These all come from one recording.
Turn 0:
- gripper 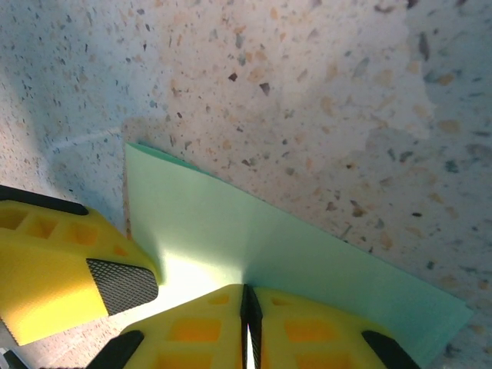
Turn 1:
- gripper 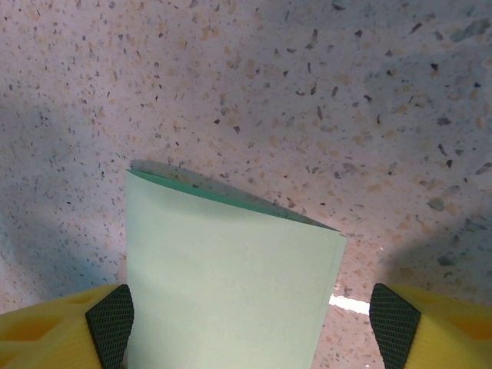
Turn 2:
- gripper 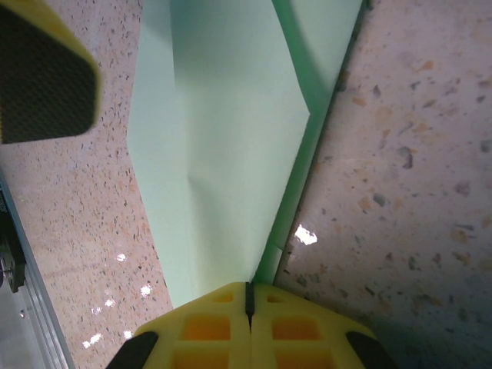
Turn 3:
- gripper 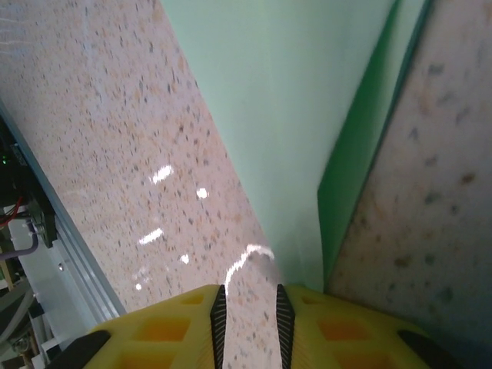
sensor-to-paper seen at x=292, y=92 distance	74mm
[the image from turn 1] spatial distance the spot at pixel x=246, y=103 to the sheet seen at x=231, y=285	74mm
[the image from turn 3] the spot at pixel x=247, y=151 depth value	91mm
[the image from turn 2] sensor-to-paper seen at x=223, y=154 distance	95mm
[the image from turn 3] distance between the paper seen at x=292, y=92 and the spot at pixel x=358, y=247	41mm
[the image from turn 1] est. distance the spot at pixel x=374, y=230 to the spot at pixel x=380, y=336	31mm
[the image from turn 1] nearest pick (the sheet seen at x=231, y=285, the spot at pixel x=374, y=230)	the spot at pixel x=374, y=230
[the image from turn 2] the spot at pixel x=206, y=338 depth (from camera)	72mm
